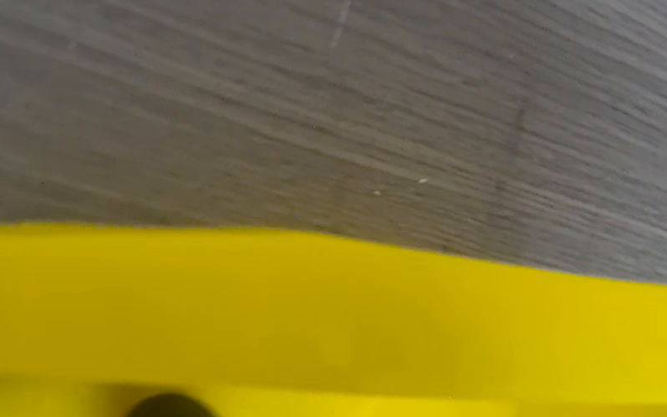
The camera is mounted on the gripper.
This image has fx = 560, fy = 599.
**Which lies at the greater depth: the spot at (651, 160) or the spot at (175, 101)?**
The spot at (651, 160).

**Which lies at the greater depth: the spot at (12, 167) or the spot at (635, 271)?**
The spot at (635, 271).

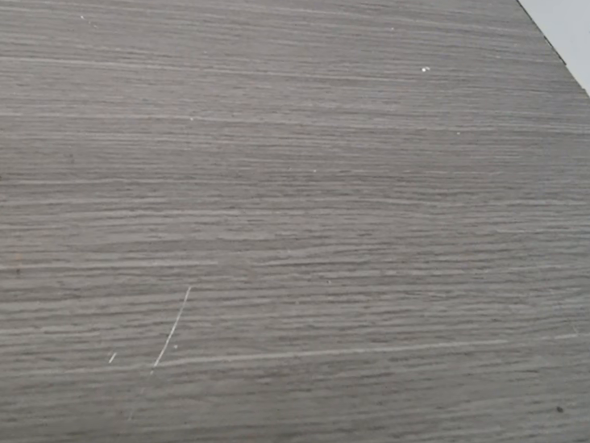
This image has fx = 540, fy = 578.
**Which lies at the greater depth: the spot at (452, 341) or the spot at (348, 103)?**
The spot at (348, 103).

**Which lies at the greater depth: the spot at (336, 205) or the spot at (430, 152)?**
The spot at (430, 152).

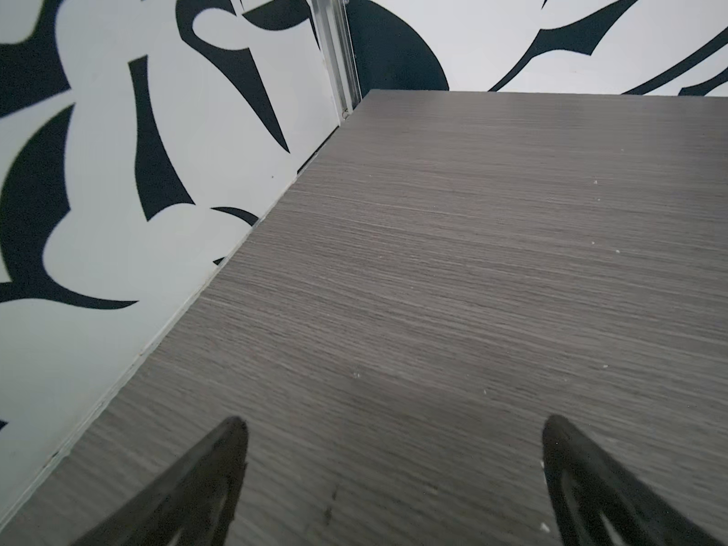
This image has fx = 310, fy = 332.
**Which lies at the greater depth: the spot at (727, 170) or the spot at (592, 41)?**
The spot at (592, 41).

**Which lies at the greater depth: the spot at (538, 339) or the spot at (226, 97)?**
The spot at (226, 97).

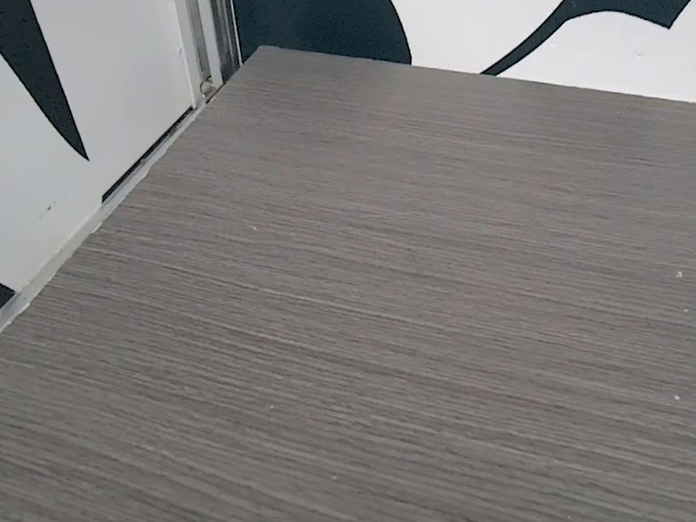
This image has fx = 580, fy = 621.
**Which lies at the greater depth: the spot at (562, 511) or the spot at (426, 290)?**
The spot at (426, 290).

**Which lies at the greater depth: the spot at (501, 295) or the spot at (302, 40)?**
The spot at (302, 40).

